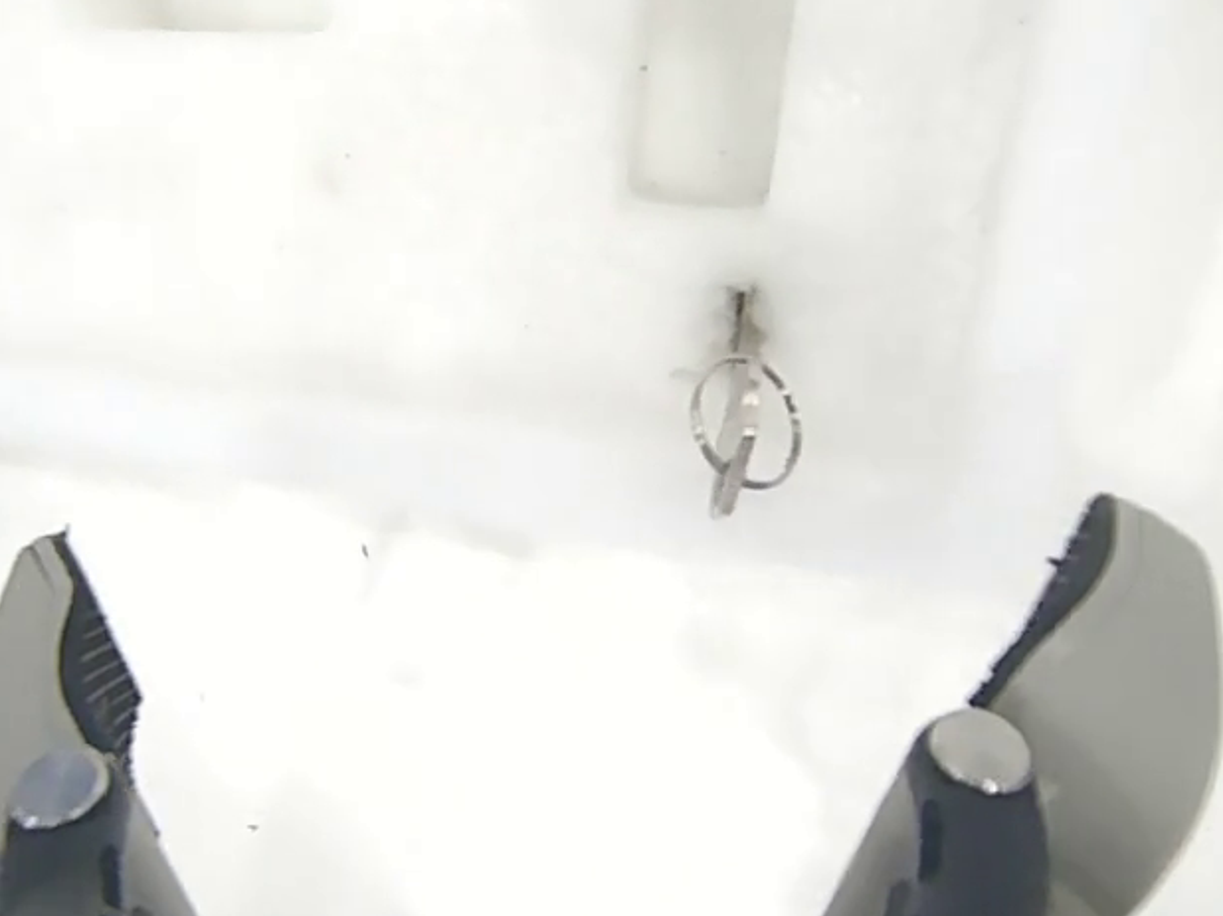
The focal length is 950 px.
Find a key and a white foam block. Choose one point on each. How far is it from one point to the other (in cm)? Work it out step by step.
Key: at (741, 422), depth ≈ 15.2 cm
White foam block: at (426, 329), depth ≈ 16.6 cm
Gap in the image plane ≈ 5.5 cm
Depth gap = 16.6 − 15.2 = 1.4 cm
Distance = √(gap in the image plane² + depth gap²) = √(5.5² + 1.4²) = 5.7 cm
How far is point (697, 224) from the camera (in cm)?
14.7
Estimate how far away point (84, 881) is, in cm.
7.6
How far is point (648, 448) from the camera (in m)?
0.198
